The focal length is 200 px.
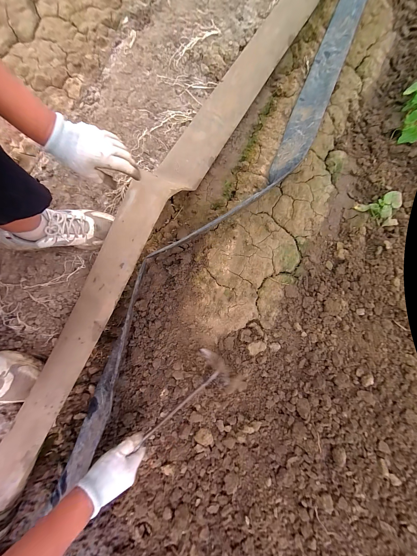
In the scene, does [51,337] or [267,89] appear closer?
[51,337]

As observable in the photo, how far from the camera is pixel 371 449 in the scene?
0.497 metres

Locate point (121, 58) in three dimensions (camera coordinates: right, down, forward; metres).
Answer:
(-0.269, -0.681, 0.622)

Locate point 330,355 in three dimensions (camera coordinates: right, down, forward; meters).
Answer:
(0.335, 0.213, 0.553)

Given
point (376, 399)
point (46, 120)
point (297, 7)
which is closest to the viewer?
point (46, 120)

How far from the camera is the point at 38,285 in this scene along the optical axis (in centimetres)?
48.4

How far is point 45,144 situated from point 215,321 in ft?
1.615

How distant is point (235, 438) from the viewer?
50.5 centimetres

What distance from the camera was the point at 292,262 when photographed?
60.6cm

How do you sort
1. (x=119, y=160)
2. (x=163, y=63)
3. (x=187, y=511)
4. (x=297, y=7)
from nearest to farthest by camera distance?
(x=119, y=160), (x=187, y=511), (x=163, y=63), (x=297, y=7)

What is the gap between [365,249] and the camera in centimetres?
62.7

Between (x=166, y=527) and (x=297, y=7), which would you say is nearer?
(x=166, y=527)

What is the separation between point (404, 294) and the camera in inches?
22.66

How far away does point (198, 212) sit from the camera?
1.936ft

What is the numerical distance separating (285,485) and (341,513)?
5.39 inches

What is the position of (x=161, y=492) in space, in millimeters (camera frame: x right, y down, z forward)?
(-114, 515, 480)

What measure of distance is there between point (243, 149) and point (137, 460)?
820mm

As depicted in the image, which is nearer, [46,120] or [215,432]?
[46,120]

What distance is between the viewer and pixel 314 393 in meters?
0.533

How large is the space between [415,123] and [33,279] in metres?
1.233

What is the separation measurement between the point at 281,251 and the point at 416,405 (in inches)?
20.40

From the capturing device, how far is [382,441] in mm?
503

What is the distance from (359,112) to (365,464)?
107.7 cm
